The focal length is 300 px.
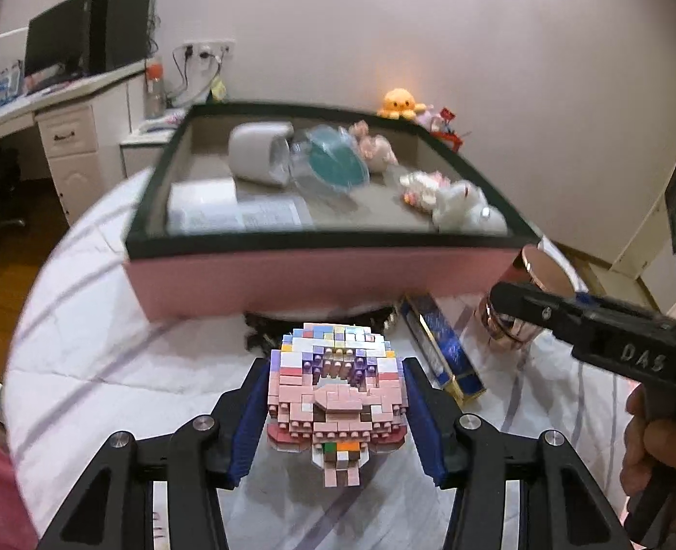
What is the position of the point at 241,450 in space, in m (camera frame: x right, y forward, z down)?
(-0.026, 0.068, 0.048)

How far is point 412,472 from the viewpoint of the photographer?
11.6cm

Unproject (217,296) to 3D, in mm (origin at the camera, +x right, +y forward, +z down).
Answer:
(-62, 146, 11)

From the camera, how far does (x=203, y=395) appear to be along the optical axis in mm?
123

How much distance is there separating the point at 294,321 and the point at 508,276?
5.20 inches

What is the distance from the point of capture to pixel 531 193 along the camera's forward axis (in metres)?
1.55

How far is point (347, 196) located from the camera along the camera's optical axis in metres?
0.27

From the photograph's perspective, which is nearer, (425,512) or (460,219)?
(425,512)

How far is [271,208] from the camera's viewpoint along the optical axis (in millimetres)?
176

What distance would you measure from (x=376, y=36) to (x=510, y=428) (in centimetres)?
138.0

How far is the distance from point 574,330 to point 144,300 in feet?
0.67

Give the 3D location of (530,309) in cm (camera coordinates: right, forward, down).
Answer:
(9.7, 12.7, 1.6)

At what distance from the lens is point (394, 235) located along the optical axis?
0.495 ft

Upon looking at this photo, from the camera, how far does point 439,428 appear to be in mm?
71

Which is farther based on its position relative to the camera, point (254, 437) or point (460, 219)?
point (460, 219)

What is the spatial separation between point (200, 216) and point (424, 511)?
196 mm

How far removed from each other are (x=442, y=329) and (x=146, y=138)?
1.19 m

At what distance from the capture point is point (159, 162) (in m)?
0.16

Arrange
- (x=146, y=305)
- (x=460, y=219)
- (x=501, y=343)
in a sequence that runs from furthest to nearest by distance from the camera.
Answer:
1. (x=460, y=219)
2. (x=501, y=343)
3. (x=146, y=305)

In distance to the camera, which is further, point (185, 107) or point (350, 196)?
point (185, 107)

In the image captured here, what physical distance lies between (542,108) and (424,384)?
1.78 meters

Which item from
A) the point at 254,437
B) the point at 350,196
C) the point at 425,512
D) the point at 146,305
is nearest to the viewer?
the point at 254,437

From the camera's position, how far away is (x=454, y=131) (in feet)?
3.98
